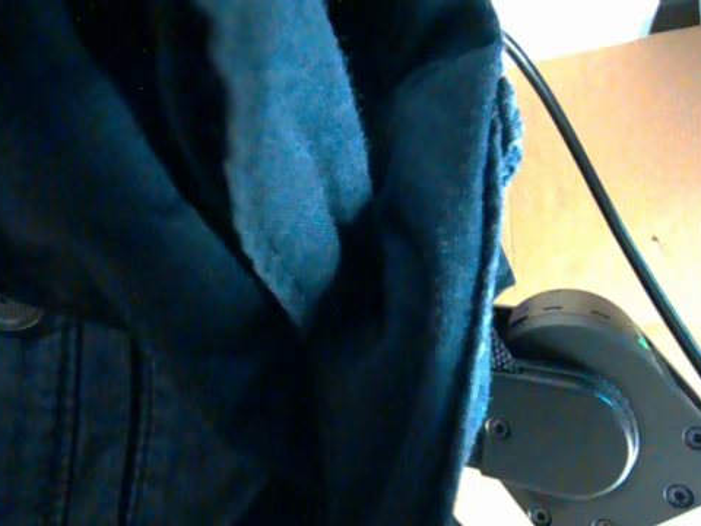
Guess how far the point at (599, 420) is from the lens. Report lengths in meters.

0.126 meters

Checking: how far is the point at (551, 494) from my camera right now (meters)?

0.136 meters

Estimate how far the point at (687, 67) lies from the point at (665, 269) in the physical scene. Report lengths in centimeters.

28.3 centimeters

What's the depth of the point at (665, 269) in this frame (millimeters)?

663 millimeters

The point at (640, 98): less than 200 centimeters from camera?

yes

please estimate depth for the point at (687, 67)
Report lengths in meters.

0.661 meters

